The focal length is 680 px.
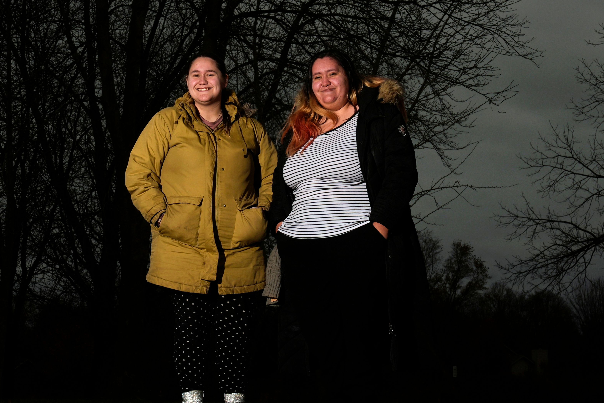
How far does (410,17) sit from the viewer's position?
10534 millimetres

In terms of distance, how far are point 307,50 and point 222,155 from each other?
7261 mm

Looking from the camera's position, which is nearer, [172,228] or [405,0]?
[172,228]

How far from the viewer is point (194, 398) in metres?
4.18

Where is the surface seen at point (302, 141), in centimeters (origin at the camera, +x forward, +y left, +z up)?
(441, 0, 39)

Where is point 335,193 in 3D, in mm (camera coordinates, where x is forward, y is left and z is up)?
(4119, -204, 51)

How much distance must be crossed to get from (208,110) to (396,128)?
123 centimetres

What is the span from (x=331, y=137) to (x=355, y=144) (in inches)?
8.2

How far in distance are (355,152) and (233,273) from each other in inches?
41.9

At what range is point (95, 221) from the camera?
1284cm

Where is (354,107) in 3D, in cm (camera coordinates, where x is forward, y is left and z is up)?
(443, -35, 61)

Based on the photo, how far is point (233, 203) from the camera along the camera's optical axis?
14.1ft

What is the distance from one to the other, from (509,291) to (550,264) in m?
37.6

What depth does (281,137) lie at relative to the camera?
459 cm

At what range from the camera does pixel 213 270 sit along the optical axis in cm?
413

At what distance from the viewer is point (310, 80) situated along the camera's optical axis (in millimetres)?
4477

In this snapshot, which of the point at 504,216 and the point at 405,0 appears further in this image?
the point at 504,216

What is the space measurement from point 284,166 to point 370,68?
6293 mm

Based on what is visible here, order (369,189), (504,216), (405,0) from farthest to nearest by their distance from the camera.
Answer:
(504,216) → (405,0) → (369,189)

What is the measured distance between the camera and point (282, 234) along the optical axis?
4.23 metres

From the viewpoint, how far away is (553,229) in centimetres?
1725

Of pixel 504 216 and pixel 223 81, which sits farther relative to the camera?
pixel 504 216

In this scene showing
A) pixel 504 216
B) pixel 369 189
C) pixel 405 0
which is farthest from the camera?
pixel 504 216
